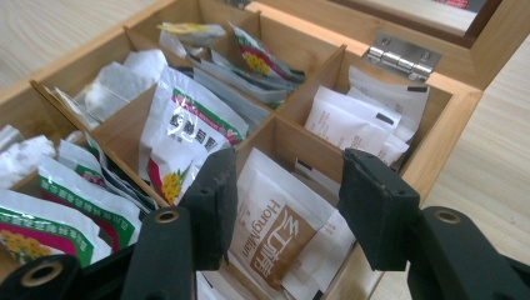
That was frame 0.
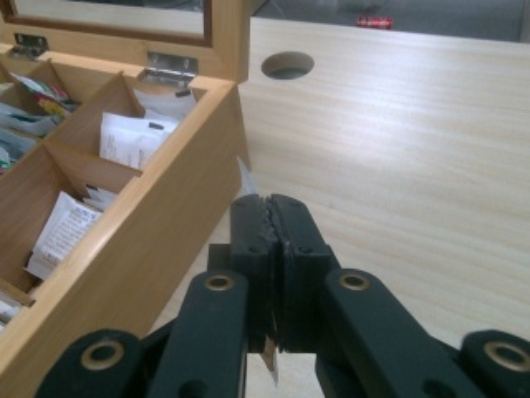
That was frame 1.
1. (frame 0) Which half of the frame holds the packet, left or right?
left
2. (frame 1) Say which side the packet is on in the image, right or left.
left
